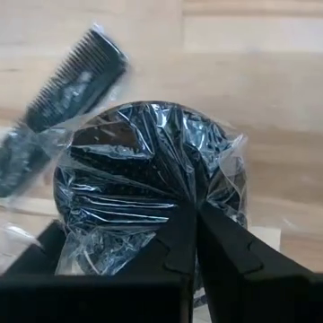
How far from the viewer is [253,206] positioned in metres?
0.153

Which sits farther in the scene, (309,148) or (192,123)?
(309,148)

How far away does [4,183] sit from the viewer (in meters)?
0.195

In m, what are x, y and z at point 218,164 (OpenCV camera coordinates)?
(0.023, 0.001, 0.117)

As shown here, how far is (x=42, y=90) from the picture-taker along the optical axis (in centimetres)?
17.5

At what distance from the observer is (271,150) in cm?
14.5

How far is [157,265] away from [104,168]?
0.216 ft

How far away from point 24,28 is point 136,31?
2.75 inches

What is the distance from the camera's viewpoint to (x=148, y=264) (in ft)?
0.201

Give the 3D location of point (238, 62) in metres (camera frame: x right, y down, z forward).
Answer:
(0.038, -0.048, 0.140)

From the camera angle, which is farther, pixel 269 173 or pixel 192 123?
pixel 269 173

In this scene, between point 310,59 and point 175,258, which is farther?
point 310,59

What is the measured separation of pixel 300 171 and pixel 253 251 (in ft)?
0.301

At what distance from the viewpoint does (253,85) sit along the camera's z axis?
0.462 feet

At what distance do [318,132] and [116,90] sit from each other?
0.106 metres

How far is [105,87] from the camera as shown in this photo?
160mm

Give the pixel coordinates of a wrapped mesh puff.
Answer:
(147,184)

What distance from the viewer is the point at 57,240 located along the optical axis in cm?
18.7
